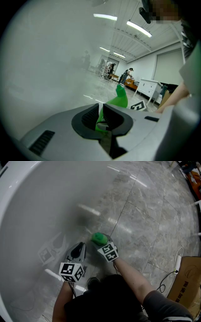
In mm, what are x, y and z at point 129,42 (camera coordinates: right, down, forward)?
(1993, -2626, 2465)

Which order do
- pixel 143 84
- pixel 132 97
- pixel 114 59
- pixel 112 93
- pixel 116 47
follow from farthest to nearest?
pixel 114 59 → pixel 116 47 → pixel 143 84 → pixel 132 97 → pixel 112 93

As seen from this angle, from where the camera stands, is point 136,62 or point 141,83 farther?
point 136,62

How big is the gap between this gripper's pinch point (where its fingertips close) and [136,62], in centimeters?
506.3

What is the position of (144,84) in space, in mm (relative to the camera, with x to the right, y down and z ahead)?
(2062, 172, 1780)

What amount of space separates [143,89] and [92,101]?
2460 mm

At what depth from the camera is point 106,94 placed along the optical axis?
2.181 ft

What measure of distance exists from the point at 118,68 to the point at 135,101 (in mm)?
4939

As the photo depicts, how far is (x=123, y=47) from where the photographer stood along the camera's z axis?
10.596ft

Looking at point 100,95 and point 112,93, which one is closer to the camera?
point 100,95

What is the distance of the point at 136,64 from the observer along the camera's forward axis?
353.6cm

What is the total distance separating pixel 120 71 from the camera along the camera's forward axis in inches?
202.73

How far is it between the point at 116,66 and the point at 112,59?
968 mm

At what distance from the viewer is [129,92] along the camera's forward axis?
1.51 metres

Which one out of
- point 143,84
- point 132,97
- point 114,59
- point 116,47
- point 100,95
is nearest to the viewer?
point 100,95

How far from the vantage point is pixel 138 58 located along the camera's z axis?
3398 millimetres

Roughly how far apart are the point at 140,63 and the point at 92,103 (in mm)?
4507

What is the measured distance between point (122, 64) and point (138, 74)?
2477 millimetres

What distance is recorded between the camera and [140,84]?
197.3 cm

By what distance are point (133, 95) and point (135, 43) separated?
3308 mm

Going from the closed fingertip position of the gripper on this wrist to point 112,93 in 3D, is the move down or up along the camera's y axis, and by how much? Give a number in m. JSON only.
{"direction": "down", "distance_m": 0.182}

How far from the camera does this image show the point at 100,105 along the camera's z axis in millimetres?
388

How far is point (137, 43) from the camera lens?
2180 millimetres

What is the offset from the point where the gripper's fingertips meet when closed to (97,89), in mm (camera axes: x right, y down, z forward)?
(-64, 84, 632)

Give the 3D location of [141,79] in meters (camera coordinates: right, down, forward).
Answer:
(2.132, -0.040, 1.994)

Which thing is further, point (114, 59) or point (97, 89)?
point (114, 59)
